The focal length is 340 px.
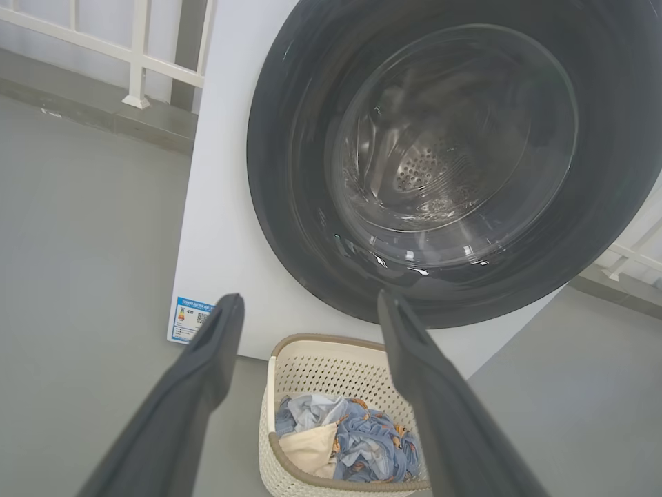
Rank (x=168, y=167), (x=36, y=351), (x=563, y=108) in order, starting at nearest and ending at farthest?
1. (x=563, y=108)
2. (x=36, y=351)
3. (x=168, y=167)

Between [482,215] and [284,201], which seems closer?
[284,201]

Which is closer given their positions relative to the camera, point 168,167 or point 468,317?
point 468,317

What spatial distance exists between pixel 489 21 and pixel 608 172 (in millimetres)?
222

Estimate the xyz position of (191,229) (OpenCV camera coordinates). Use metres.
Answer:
(-0.180, -0.024, 0.434)

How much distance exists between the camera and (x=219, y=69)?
1.062 ft

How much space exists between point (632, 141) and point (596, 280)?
1.412 metres

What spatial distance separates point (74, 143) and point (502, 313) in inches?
43.91

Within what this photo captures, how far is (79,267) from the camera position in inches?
24.23

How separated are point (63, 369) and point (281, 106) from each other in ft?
1.586

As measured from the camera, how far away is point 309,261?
439mm

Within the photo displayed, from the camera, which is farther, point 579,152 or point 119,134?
point 119,134

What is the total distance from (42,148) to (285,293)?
81.5 cm

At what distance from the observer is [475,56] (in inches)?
14.27

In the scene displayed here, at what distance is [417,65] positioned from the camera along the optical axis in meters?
0.362

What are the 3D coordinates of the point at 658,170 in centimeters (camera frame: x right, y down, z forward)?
(36.5, -8.6, 37.4)

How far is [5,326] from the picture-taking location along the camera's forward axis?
48.3 cm

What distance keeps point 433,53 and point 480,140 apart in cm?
13.9

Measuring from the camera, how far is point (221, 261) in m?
0.467

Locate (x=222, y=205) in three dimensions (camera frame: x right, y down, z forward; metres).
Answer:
(-0.133, -0.053, 0.415)

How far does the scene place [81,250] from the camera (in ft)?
2.116

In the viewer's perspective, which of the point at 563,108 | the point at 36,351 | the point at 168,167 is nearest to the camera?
the point at 563,108

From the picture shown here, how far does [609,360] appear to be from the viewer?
112.7cm
